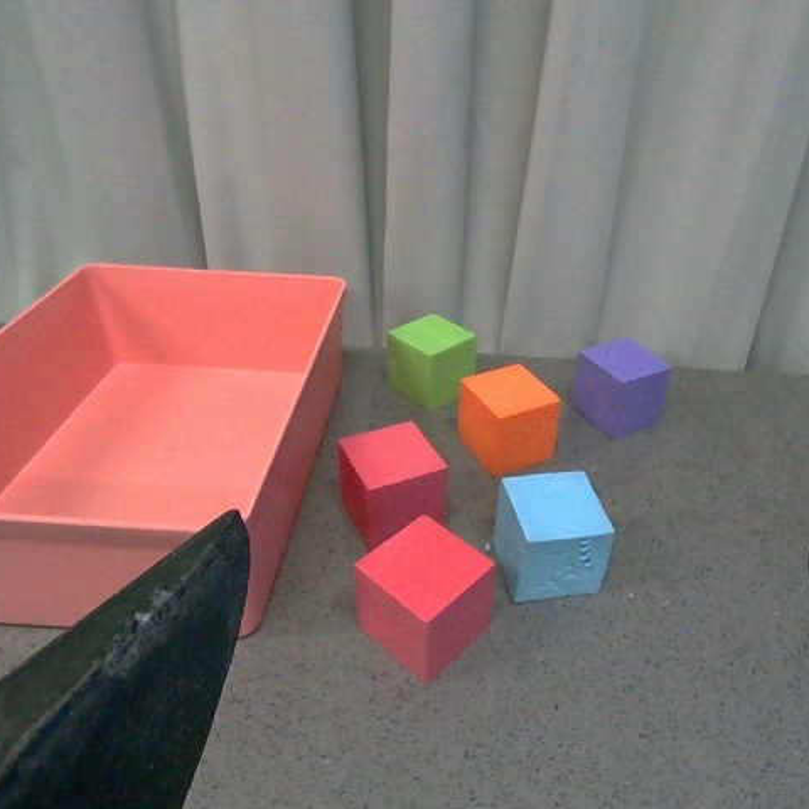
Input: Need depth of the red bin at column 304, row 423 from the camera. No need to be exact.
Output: 48 cm
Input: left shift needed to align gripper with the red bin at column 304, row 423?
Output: yes
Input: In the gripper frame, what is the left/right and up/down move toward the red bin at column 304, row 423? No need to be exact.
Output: left 12 cm and down 18 cm
